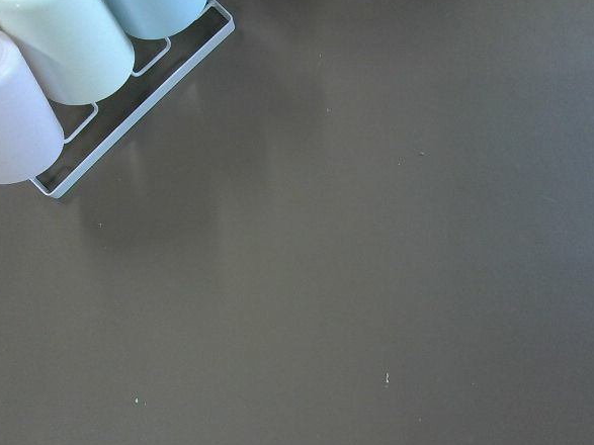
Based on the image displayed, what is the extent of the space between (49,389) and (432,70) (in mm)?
434

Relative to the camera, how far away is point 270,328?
395 millimetres

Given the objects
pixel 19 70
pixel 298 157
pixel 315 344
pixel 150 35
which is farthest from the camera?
pixel 298 157

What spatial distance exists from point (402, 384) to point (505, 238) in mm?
151

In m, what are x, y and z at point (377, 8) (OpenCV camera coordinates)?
(0.074, -0.197, 0.438)

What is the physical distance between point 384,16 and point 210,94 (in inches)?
6.85

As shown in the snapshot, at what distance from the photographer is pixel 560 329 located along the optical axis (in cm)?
38.9

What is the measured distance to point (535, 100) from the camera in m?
0.42

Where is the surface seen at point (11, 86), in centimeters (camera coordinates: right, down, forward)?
(-17.5, -8.3, 28.8)

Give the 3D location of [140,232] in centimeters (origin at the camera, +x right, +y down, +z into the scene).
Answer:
(-13.7, 0.8, 41.2)

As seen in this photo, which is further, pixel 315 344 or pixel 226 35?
pixel 226 35

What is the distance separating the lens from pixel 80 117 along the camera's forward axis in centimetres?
42.4

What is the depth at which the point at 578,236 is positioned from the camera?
400 mm

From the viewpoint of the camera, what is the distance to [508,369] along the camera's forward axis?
385 millimetres

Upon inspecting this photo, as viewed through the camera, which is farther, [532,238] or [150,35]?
[532,238]

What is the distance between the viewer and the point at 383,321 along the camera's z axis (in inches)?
15.50

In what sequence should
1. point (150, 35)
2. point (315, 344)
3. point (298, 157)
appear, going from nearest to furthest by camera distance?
point (150, 35), point (315, 344), point (298, 157)

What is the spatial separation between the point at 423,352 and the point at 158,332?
0.22 metres

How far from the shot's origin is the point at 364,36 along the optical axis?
43.4 centimetres

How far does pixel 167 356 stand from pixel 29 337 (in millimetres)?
121

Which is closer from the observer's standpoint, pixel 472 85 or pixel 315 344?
pixel 315 344

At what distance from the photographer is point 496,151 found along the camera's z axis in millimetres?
414

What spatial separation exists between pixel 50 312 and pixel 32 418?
0.09 meters
